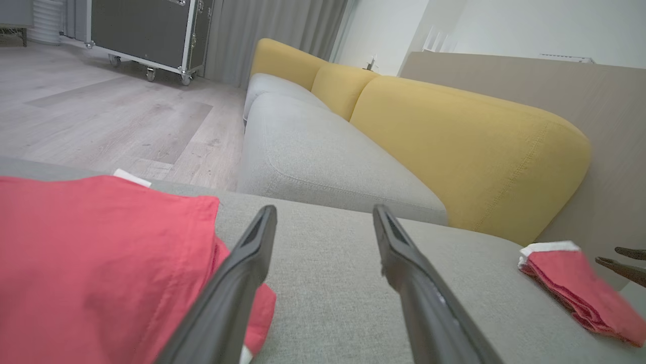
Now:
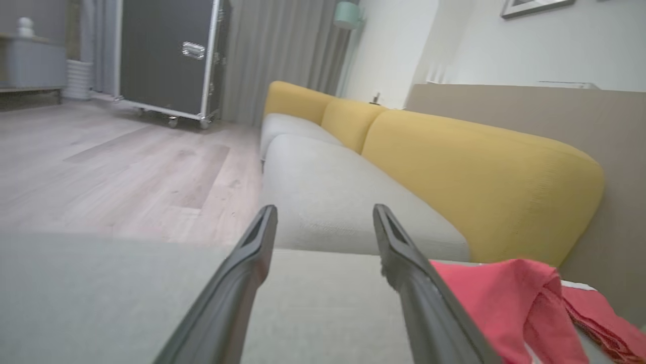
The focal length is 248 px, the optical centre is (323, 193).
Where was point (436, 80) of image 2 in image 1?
[433, 48]
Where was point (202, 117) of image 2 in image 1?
[182, 71]
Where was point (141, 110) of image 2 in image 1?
[116, 60]
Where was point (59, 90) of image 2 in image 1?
[24, 30]
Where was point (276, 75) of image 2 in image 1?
[266, 32]
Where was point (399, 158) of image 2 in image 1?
[388, 125]
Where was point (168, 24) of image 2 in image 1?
out of view
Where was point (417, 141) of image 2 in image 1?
[407, 108]
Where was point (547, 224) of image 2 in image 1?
[528, 196]
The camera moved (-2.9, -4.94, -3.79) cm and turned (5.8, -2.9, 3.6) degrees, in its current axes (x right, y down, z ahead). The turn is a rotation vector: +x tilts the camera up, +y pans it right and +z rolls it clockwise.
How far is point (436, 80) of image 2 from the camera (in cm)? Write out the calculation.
In image 1: (433, 48)
Lens distortion: small
Corrected for the turn = (433, 48) rotated by (-5.8, 2.9, -3.6) degrees = (434, 70)
Shift in y = 70 - 80 = -10 px
Pixels from centre = 70 - 193 = -123 px
Depth = (focal length × move down - pixels from centre × move ahead) / shift = (248 × (-4.94) - (-123) × (-3.79)) / (-10) = (-1225.12 - 466.17) / (-10) = -1691.29 / (-10) = 169.1 cm
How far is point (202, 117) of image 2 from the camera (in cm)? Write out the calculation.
In image 1: (182, 71)
Lens distortion: small
Corrected for the turn = (182, 71) rotated by (-5.8, 2.9, -3.6) degrees = (197, 111)
Shift in y = 111 - 117 = -6 px, too small to triangulate
Depth by eye ≈ 219.4 cm
